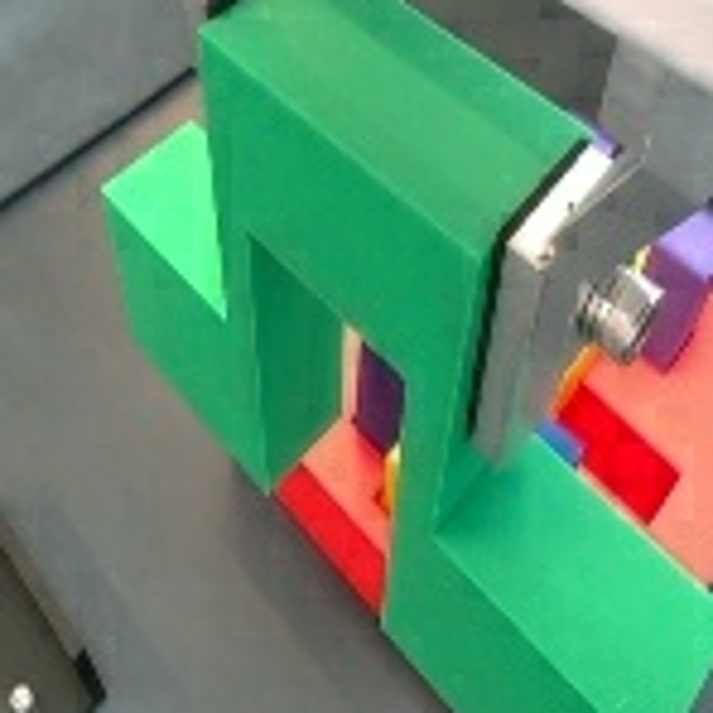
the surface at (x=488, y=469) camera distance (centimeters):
15.7
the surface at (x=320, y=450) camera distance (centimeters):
37.2
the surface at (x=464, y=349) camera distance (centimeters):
11.7
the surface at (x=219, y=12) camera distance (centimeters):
13.7
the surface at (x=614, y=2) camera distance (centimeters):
7.4
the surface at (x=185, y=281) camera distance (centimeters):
18.3
